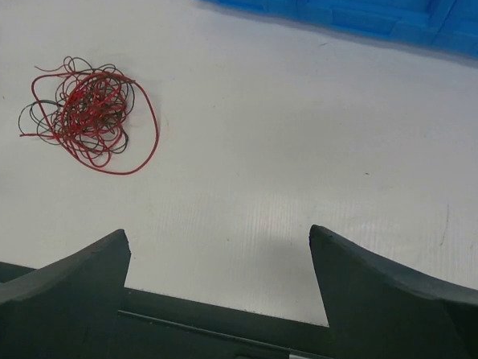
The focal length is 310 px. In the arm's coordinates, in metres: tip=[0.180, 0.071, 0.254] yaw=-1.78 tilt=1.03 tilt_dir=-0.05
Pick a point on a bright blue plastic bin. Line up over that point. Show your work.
Bright blue plastic bin: pixel (441, 22)
Spot straight below the gripper: (272, 233)
Offset right in the picture ≈ 0.179 m
Offset up in the picture ≈ 0.212 m
Picture right, in the arm's axes = (cos(yaw), sin(yaw)) = (cos(-1.78), sin(-1.78)) = (-0.208, -0.978)
Picture up, in the arm's axes = (-sin(yaw), cos(yaw)) = (0.978, -0.208)
Move = offset right × picture right + offset up × picture up = 0.179 × (-0.208, -0.978) + 0.212 × (0.978, -0.208) = (0.170, -0.219) m
Goal = tip + move = (0.180, 0.071) + (0.170, -0.219) = (0.350, -0.148) m
Length of the move = √(0.170² + (-0.219)²) = 0.277 m
Lined up before the move (within 0.02 m)? 0.277 ≥ 0.02, so no
